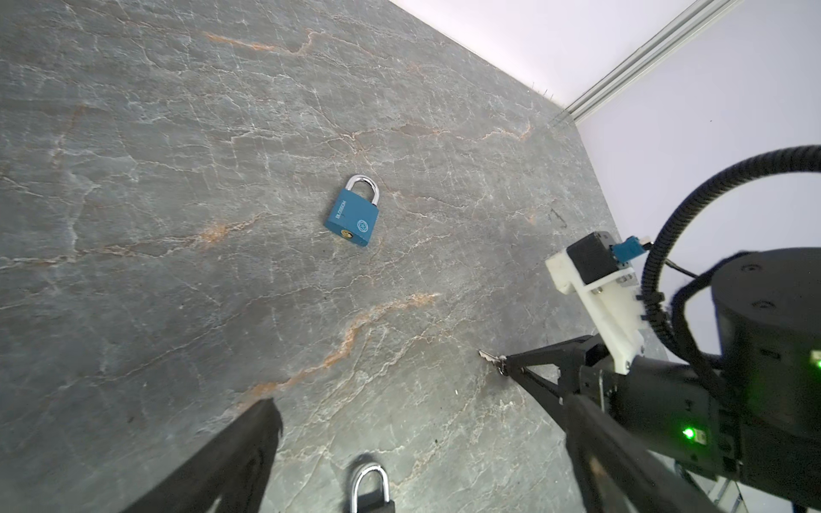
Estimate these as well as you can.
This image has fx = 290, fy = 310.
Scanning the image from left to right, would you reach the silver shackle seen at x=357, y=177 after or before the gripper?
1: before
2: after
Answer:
1
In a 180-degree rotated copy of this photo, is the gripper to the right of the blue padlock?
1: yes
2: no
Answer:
2
